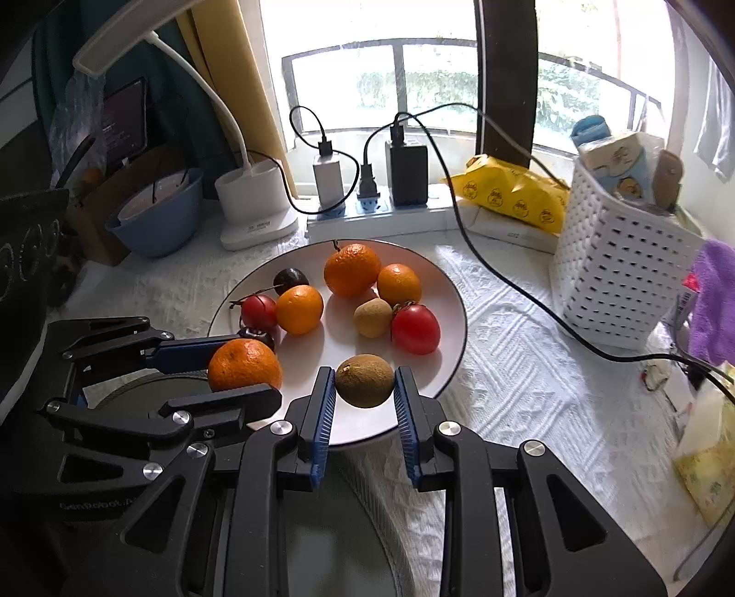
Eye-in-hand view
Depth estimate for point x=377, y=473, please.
about 0.133 meters
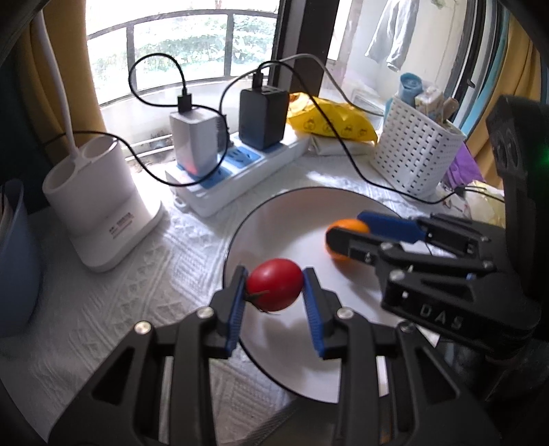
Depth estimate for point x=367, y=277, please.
about 0.158 meters
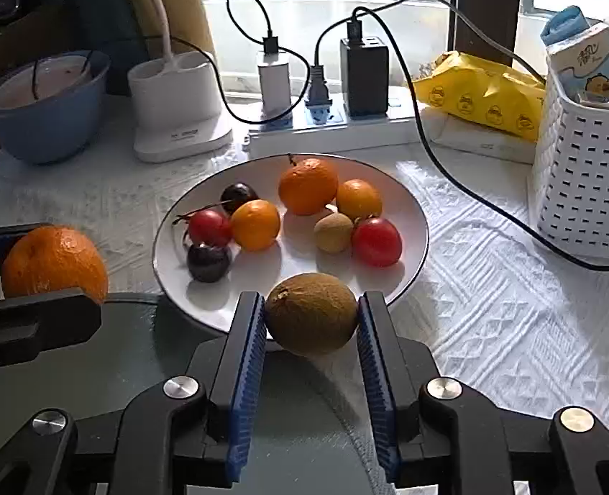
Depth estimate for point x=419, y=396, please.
about 0.081 meters
